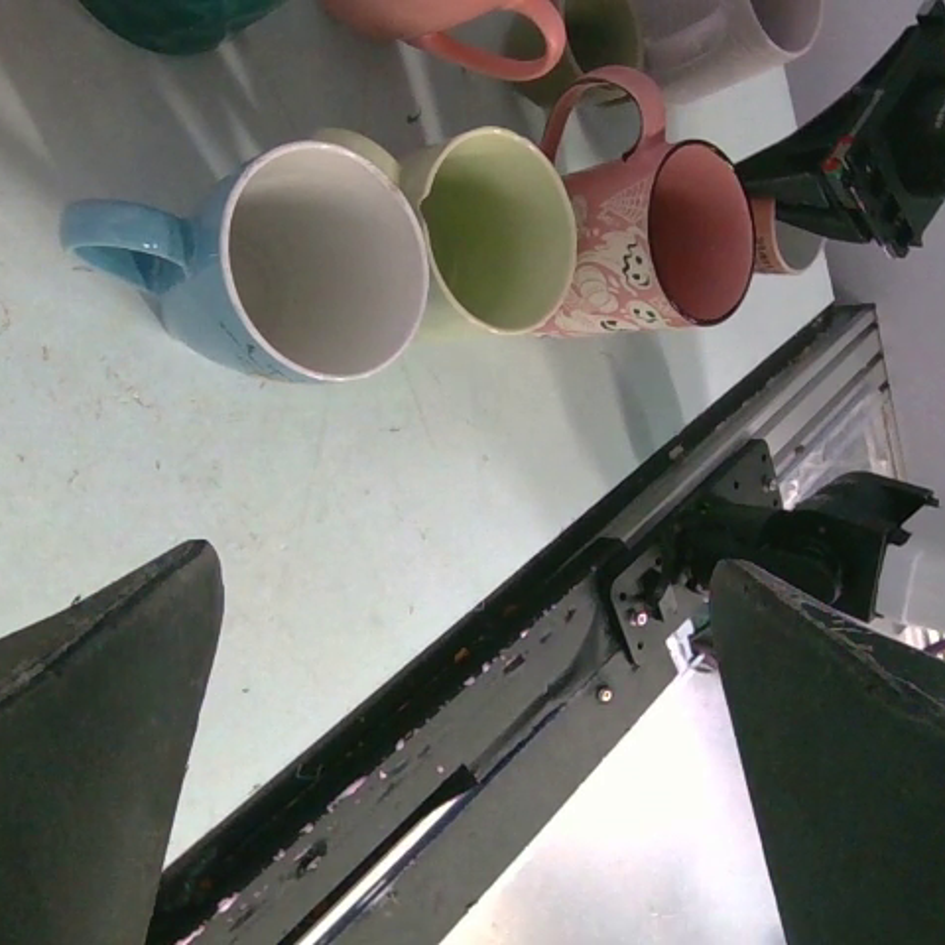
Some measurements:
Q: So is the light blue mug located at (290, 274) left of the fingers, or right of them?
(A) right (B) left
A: (B)
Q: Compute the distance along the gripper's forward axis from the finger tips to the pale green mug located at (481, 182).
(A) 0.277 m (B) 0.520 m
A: (A)
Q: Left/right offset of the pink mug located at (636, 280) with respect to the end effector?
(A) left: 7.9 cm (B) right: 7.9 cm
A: (B)
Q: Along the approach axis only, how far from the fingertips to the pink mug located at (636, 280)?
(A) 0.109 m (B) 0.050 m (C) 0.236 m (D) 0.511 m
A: (C)
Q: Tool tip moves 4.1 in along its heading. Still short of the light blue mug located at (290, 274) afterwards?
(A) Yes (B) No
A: (A)
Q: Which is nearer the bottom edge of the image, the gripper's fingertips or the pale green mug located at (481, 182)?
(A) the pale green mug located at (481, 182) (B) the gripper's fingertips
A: (B)
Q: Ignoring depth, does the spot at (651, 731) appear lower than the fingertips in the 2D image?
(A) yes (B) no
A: (A)
